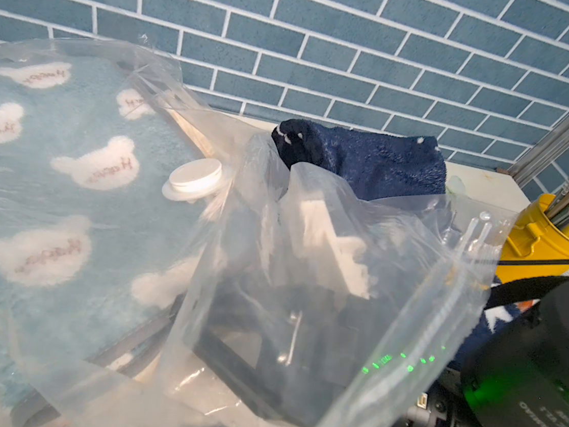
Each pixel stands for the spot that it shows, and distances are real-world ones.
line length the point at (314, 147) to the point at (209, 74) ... 23.4 cm
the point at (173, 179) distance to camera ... 26.4 cm
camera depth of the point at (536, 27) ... 62.1 cm
